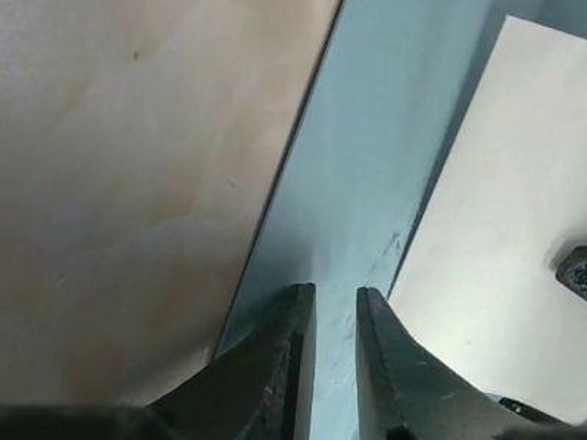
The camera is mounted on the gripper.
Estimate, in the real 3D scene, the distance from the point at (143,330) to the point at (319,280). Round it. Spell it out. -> two inches
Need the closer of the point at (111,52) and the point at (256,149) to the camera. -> the point at (111,52)
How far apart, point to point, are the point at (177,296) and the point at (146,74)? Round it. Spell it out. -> two inches
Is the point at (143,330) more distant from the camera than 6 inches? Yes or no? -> no
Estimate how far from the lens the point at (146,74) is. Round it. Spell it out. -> three inches
